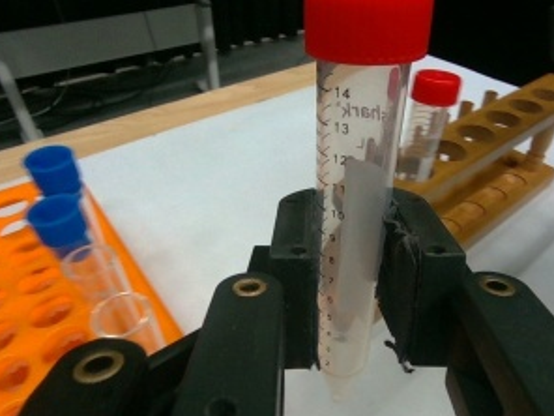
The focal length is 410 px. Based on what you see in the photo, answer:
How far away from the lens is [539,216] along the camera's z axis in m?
0.299

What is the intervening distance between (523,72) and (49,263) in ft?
3.530

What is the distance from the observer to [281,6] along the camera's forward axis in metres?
2.372

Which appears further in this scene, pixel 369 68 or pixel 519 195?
pixel 519 195

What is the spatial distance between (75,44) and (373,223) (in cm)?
172.3

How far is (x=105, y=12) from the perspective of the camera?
5.860ft

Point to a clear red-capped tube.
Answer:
[360, 173]

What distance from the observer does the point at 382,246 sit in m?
0.082

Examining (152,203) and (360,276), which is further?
(152,203)

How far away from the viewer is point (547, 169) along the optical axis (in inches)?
12.60

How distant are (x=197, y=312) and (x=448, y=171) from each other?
15.9 centimetres

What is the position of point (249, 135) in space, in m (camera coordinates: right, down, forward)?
(-0.025, -0.070, 0.396)

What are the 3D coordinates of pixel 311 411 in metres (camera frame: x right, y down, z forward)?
(0.017, 0.098, 0.193)

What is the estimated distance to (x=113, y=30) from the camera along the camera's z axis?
5.135 feet

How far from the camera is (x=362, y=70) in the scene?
0.059m

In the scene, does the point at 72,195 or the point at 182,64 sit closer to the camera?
the point at 72,195

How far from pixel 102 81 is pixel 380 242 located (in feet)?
7.248

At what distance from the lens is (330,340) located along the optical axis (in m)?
0.104
